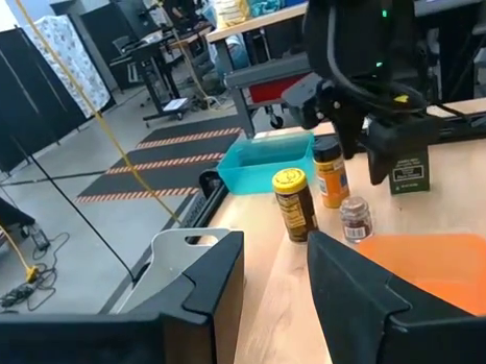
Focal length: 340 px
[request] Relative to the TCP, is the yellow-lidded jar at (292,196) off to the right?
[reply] Yes
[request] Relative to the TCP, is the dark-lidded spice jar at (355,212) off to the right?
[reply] Yes
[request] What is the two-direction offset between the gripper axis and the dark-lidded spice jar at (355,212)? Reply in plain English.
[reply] The sideways and vertical offset from the gripper's axis to the dark-lidded spice jar at (355,212) is 137 mm right and 128 mm down.
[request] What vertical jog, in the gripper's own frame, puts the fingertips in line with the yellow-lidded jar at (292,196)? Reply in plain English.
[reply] In the gripper's frame, the vertical correction needed to align with the yellow-lidded jar at (292,196) is 114 mm down.
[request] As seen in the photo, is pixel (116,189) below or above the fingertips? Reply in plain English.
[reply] In the photo, pixel (116,189) is above the fingertips.
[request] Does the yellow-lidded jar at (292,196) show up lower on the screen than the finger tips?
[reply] No.
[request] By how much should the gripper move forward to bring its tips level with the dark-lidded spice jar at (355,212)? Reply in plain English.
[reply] Projected onto the approach axis, the distance from the fingertips to the dark-lidded spice jar at (355,212) comes to 326 mm.
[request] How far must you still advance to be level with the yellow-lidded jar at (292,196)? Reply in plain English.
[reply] For the fingertips to be even with the yellow-lidded jar at (292,196), the arm must advance 347 mm.
